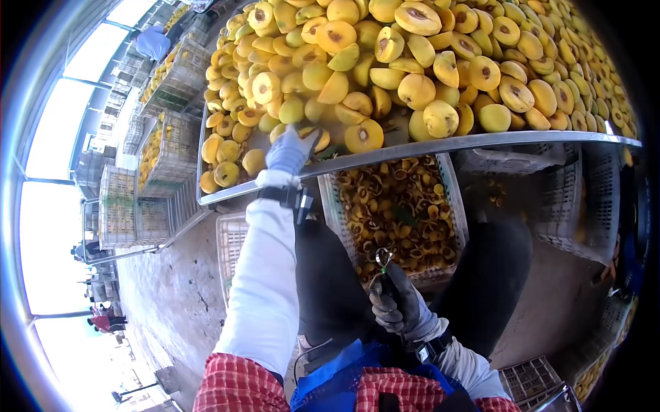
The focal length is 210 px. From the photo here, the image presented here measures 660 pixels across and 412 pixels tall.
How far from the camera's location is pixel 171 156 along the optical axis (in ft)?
2.697

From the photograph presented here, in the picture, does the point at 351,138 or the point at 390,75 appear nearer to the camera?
the point at 390,75

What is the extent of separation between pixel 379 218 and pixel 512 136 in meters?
0.443

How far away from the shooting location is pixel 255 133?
0.530 m

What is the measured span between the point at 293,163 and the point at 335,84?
16.9 centimetres

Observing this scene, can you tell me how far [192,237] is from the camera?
127.3 centimetres

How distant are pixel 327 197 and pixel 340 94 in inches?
11.50

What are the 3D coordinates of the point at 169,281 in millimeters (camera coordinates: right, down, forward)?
(-1525, 657, 1524)

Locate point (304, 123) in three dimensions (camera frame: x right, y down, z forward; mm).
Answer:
(-55, -210, 458)

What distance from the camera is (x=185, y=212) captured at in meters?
1.083

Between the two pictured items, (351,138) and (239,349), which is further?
(351,138)

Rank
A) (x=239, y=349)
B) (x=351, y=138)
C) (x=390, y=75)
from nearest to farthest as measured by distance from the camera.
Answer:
(x=239, y=349), (x=390, y=75), (x=351, y=138)

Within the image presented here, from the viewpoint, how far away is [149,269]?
180.2 centimetres

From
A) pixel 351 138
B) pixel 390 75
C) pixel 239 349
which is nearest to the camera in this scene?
pixel 239 349

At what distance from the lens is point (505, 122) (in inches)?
9.59

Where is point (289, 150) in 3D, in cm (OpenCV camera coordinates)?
(-6.5, -10.5, 33.7)

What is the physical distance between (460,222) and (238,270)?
47.6 centimetres

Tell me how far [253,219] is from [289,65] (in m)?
0.346

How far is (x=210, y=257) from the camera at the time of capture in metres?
1.217

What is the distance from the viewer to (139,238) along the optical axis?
93.2 centimetres

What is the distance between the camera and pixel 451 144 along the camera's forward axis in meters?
0.289

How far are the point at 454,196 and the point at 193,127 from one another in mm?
1283
